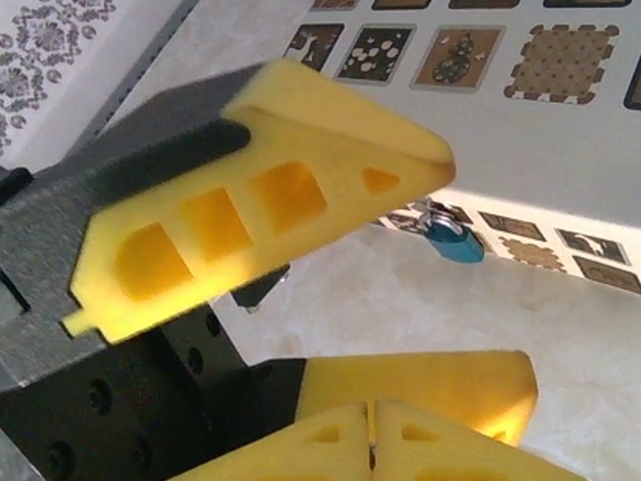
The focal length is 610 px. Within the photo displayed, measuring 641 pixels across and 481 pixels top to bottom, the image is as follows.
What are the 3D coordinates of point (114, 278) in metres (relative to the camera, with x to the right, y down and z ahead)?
(-0.030, 0.005, 0.091)

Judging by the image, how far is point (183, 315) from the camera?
0.154 metres

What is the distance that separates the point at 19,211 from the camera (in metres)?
0.086

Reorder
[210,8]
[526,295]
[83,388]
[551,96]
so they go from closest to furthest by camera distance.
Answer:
[83,388] < [551,96] < [526,295] < [210,8]

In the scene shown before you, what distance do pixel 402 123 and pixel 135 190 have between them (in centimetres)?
4.6

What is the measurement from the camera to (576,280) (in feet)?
0.944

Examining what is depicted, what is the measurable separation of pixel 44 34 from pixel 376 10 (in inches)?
17.58

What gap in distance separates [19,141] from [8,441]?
0.631 m

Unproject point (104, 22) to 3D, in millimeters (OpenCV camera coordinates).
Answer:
(-233, -237, 663)

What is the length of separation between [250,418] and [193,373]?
18mm

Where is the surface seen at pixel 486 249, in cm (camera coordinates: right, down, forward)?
(8.7, 0.4, 31.4)

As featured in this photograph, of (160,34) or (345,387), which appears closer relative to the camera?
(345,387)

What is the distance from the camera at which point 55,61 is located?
0.648 metres

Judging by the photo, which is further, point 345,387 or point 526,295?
point 526,295

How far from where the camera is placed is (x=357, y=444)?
0.078 meters

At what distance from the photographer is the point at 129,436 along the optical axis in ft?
0.417

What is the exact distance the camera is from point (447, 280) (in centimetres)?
32.9

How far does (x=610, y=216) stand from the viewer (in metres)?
0.204

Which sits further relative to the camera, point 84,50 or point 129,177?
point 84,50

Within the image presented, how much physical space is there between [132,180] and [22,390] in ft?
0.145

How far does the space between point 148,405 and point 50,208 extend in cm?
6.4

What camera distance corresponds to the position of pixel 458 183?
0.812 feet

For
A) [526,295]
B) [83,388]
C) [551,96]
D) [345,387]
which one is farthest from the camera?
[526,295]
